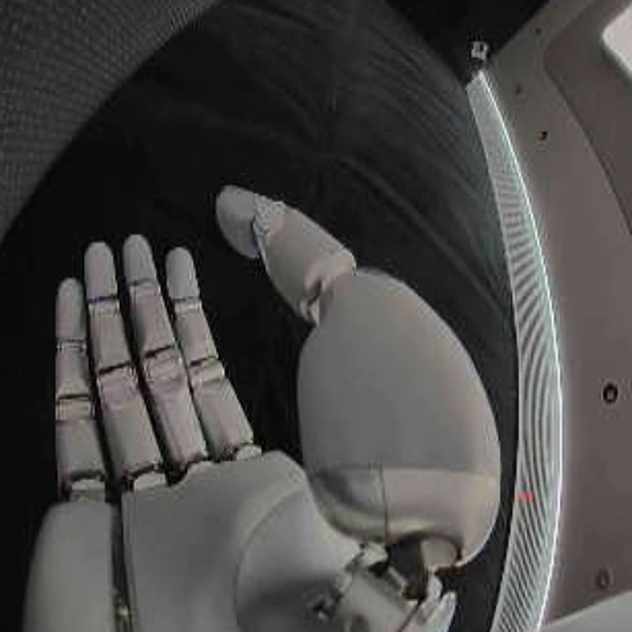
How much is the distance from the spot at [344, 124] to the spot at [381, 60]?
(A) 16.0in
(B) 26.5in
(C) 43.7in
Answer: B
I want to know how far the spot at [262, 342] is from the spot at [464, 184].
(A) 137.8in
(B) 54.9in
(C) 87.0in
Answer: B
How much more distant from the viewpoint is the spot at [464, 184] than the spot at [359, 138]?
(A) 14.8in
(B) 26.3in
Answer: A
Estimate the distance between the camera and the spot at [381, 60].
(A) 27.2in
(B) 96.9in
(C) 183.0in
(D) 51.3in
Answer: D
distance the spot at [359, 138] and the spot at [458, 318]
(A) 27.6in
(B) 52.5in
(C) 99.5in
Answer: A
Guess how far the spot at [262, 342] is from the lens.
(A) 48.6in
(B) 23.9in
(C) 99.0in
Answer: B
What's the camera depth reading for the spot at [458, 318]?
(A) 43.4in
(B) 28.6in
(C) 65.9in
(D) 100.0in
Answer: A
